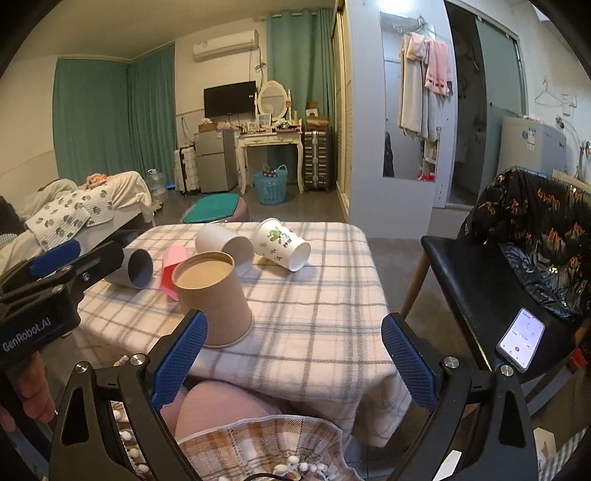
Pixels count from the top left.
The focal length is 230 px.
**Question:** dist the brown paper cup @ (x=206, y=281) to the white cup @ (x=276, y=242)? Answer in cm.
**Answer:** 15.7 cm

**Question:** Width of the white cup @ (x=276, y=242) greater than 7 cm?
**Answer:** nope

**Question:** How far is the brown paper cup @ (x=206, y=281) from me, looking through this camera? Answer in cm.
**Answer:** 22.4 cm

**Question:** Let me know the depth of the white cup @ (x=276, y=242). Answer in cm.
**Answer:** 36.1 cm

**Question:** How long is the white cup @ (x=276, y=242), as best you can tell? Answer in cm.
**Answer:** 9.9 cm

